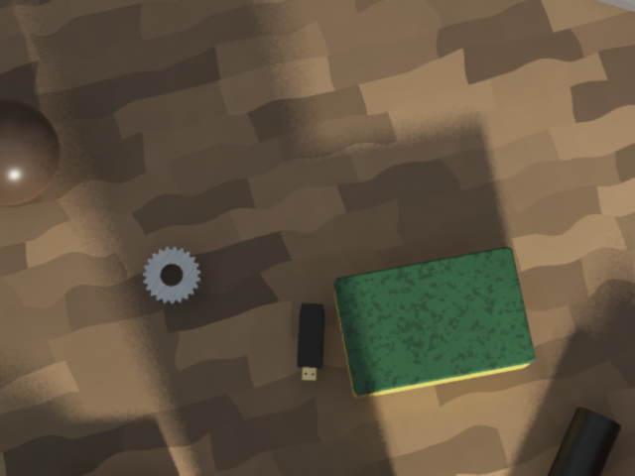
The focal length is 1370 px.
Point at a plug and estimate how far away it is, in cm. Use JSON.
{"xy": [311, 340], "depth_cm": 73.2}
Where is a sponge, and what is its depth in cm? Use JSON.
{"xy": [433, 322], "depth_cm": 70.7}
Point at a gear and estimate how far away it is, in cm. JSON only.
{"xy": [166, 263], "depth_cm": 73.8}
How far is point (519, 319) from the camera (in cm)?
70.7
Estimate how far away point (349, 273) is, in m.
0.747
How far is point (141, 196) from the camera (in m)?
0.755
